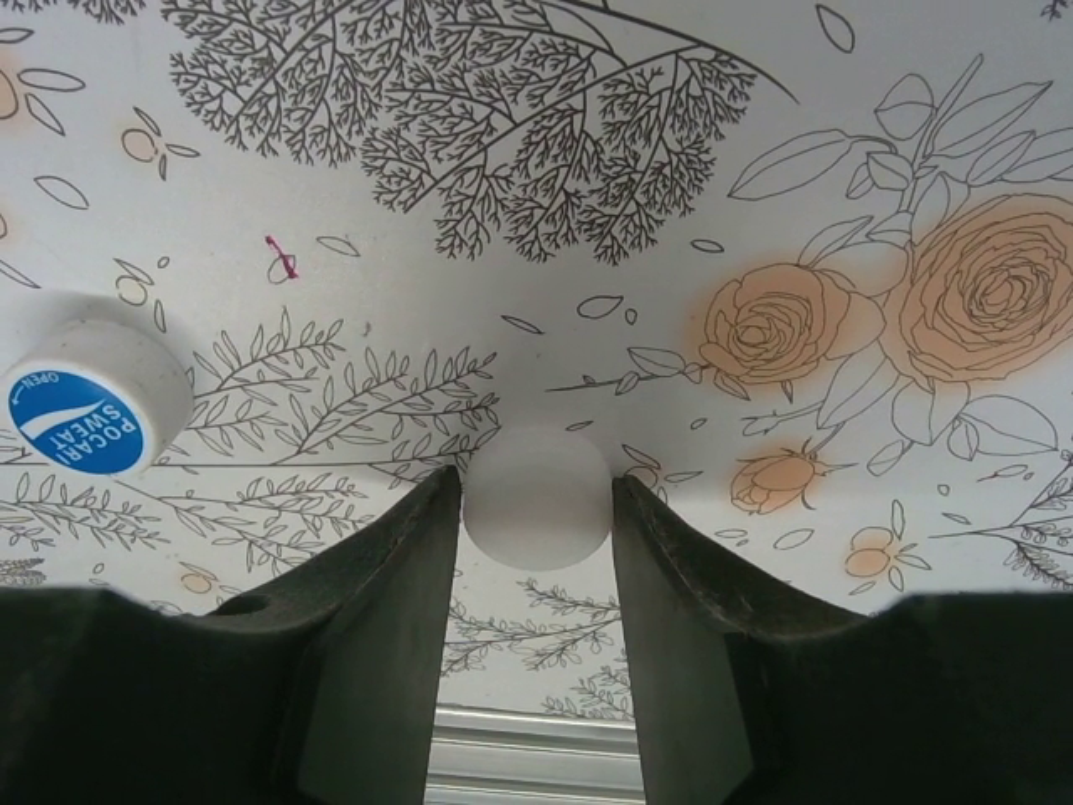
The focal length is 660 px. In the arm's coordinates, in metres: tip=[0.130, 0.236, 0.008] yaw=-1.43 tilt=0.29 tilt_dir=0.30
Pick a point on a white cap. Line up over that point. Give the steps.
White cap: at (533, 493)
Going straight down, the gripper lands at: (532, 484)
Error right in the image ≈ 0.001 m
Error up in the image ≈ 0.005 m
Image right, in the arm's axes = (cos(yaw), sin(yaw)) = (cos(-1.43), sin(-1.43)) = (0.140, -0.990)
Image up, in the arm's axes = (-sin(yaw), cos(yaw)) = (0.990, 0.140)
Move = error right · image right + error up · image up = 0.001 · (0.140, -0.990) + 0.005 · (0.990, 0.140) = (0.005, 0.000) m
New position = tip + move = (0.130, 0.236) + (0.005, 0.000) = (0.135, 0.236) m
Distance to move = √(0.005² + 0.000²) = 0.005 m
Already lined up (within 0.02 m)? 0.005 < 0.02, so yes
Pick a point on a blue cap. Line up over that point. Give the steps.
Blue cap: at (76, 415)
Going straight down, the gripper lands at: (532, 484)
Error right in the image ≈ -0.086 m
Error up in the image ≈ 0.027 m
Image right, in the arm's axes = (cos(yaw), sin(yaw)) = (cos(-1.43), sin(-1.43)) = (0.140, -0.990)
Image up, in the arm's axes = (-sin(yaw), cos(yaw)) = (0.990, 0.140)
Move = error right · image right + error up · image up = -0.086 · (0.140, -0.990) + 0.027 · (0.990, 0.140) = (0.015, 0.089) m
New position = tip + move = (0.130, 0.236) + (0.015, 0.089) = (0.145, 0.325) m
Distance to move = √(0.015² + 0.089²) = 0.090 m
Already lined up (within 0.02 m)? 0.090 ≥ 0.02, so no
